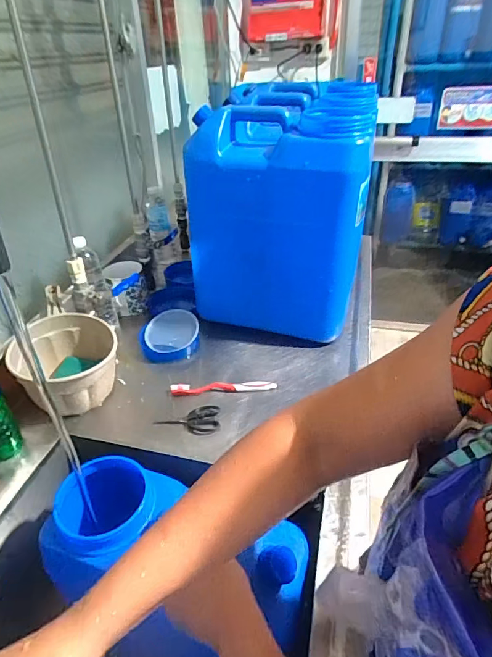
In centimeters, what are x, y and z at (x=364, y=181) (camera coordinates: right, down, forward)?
(19.2, -23.8, 67.9)

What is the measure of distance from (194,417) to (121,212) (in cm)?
76.0

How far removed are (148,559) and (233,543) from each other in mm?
67

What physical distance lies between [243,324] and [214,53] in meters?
1.37

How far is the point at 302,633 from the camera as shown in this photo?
17.55 inches

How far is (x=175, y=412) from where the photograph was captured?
70.7 centimetres

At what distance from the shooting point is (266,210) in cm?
70.7

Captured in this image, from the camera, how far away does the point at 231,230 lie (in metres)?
0.76

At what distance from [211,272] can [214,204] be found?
5.12 inches

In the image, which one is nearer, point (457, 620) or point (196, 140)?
point (457, 620)

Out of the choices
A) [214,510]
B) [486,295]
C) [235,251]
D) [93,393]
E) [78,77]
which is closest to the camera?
[486,295]

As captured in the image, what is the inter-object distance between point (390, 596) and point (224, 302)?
0.66 m

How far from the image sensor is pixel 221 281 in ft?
2.69

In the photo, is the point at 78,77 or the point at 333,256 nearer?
the point at 333,256

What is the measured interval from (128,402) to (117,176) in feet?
2.65

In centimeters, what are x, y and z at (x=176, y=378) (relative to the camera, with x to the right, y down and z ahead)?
(-13.0, 9.3, 77.4)

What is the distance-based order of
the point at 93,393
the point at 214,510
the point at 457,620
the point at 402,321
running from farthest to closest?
1. the point at 402,321
2. the point at 93,393
3. the point at 214,510
4. the point at 457,620

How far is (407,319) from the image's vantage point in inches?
99.34

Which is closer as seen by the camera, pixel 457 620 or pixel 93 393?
pixel 457 620

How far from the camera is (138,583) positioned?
12.15 inches

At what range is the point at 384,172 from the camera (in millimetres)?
2677

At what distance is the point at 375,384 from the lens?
1.069 feet

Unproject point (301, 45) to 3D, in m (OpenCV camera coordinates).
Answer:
(0.228, -1.156, 1.705)
